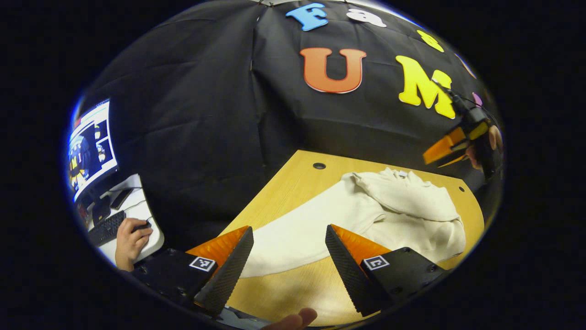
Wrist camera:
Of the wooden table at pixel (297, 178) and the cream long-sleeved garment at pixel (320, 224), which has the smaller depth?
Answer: The cream long-sleeved garment
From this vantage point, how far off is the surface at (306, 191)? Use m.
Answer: 0.434 m
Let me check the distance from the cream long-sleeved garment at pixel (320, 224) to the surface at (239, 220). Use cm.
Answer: 19.0 cm
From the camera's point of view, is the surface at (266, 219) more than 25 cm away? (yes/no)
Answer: Yes
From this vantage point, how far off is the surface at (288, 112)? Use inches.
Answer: 26.0 in
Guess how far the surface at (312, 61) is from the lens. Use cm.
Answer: 49.4 cm
